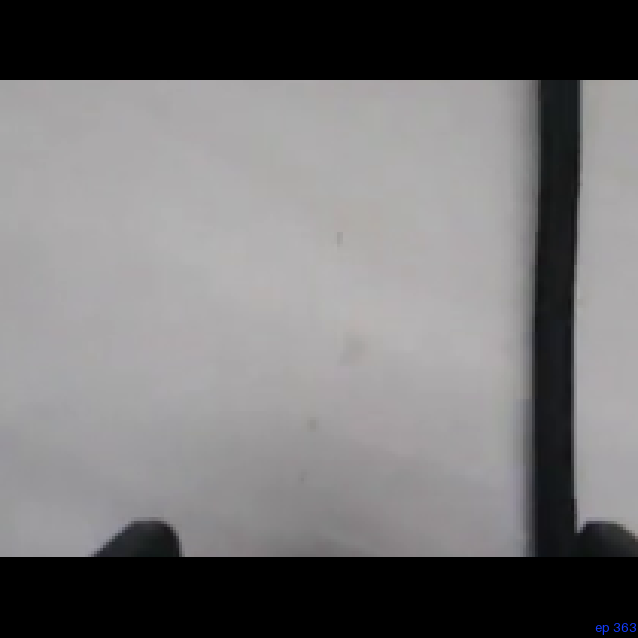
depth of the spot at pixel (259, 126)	188 millimetres
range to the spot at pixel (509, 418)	180 millimetres
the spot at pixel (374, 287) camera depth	184 millimetres
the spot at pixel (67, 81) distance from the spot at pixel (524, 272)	89 millimetres
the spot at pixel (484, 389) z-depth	181 millimetres
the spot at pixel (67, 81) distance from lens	189 millimetres
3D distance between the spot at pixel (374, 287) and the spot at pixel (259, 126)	36 millimetres
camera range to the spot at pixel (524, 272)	184 millimetres
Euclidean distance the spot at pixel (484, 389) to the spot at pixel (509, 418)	7 millimetres
